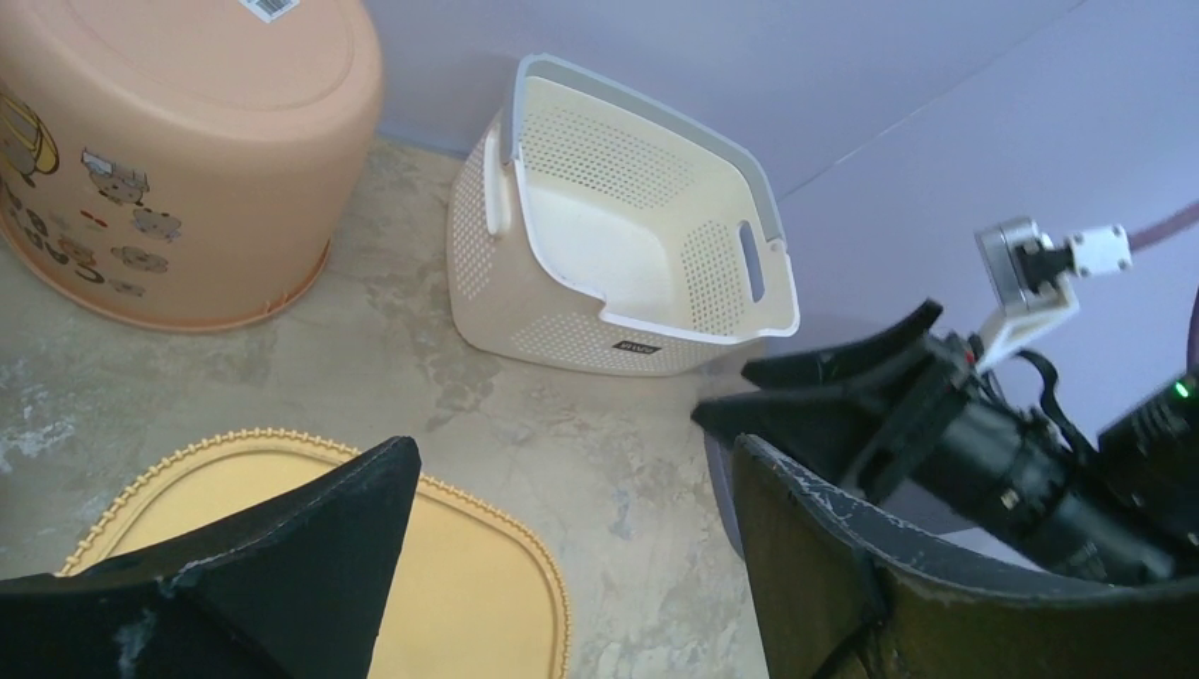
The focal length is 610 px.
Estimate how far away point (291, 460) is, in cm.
24.7
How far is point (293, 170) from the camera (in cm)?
37.0
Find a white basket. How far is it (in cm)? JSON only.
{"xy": [610, 211], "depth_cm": 84.6}
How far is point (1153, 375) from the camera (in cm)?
65.0
